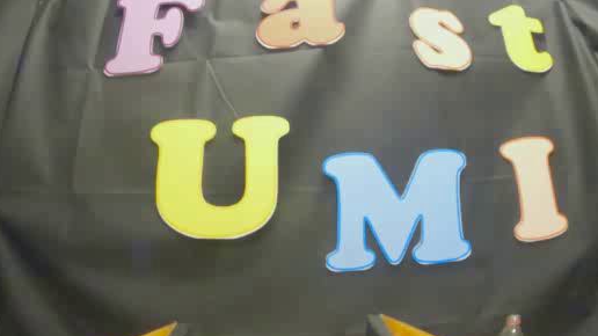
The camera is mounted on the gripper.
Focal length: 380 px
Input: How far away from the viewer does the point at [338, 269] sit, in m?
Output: 0.843 m.
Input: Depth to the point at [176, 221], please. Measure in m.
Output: 0.856 m.
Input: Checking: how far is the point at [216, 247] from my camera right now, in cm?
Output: 85.3 cm.
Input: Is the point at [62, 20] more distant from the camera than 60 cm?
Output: Yep.
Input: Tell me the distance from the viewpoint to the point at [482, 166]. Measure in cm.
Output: 89.5 cm.
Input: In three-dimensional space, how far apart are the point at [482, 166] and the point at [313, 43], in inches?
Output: 24.2 in.
